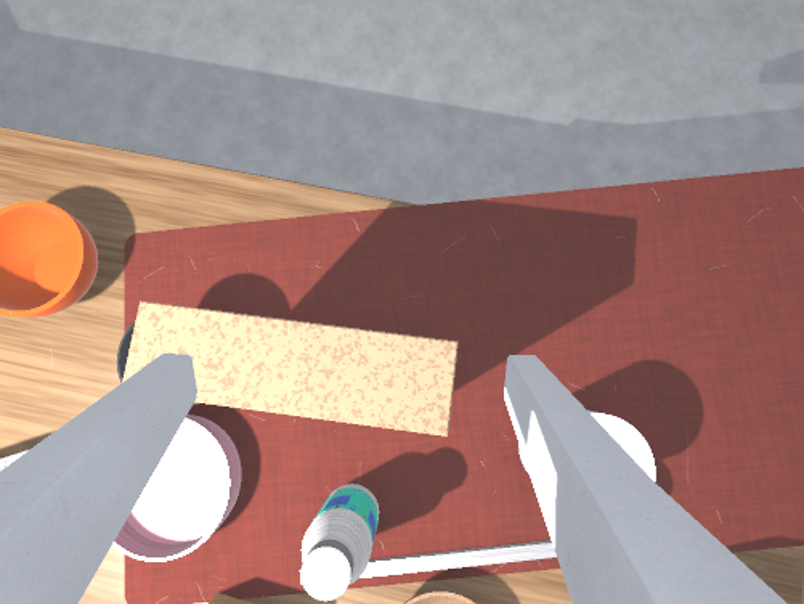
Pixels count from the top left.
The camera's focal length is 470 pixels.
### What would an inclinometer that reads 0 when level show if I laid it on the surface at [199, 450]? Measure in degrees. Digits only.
0

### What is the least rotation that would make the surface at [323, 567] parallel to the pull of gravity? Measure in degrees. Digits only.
90

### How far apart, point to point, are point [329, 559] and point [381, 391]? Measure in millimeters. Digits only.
135

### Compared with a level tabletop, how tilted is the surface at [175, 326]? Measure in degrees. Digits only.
0

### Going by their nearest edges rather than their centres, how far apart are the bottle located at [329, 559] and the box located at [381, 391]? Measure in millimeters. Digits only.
73

